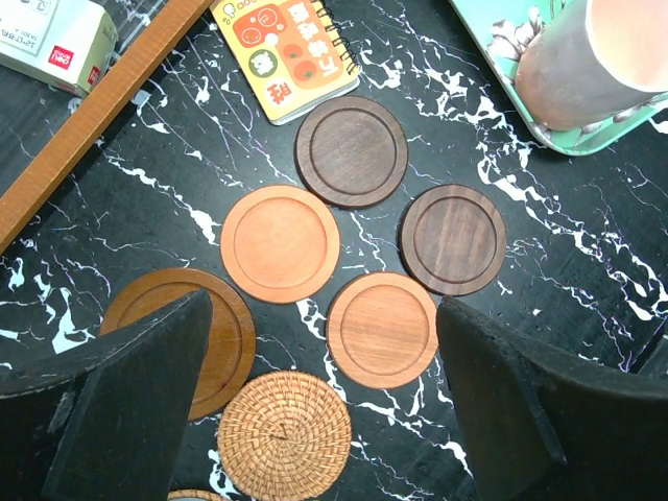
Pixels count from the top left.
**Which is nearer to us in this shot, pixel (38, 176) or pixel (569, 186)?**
pixel (38, 176)

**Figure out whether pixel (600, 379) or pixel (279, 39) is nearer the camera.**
pixel (600, 379)

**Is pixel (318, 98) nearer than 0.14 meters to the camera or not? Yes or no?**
no

